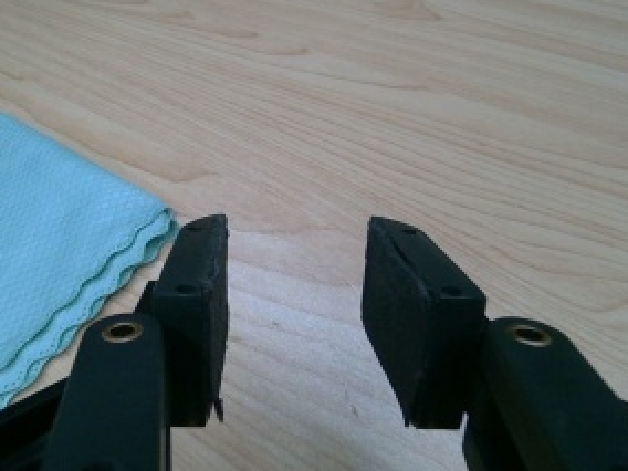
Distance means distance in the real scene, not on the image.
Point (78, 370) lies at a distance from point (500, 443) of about 5.7 cm.
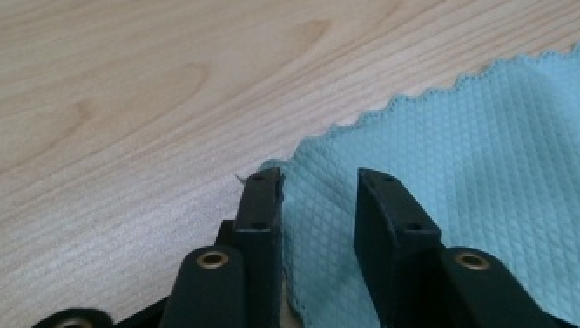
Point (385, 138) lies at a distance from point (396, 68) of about 4.3 cm.
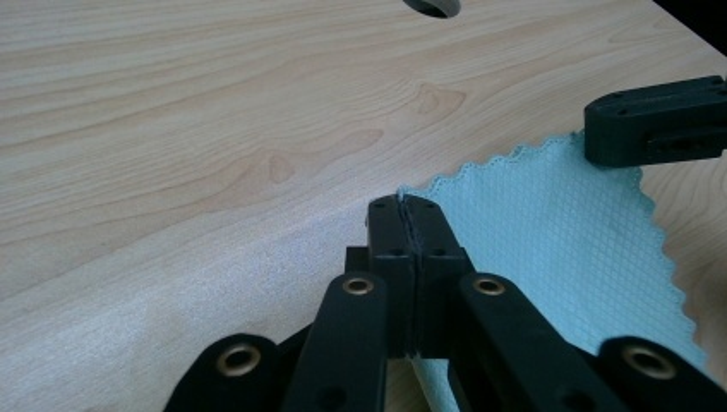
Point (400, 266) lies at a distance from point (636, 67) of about 32.3 cm.
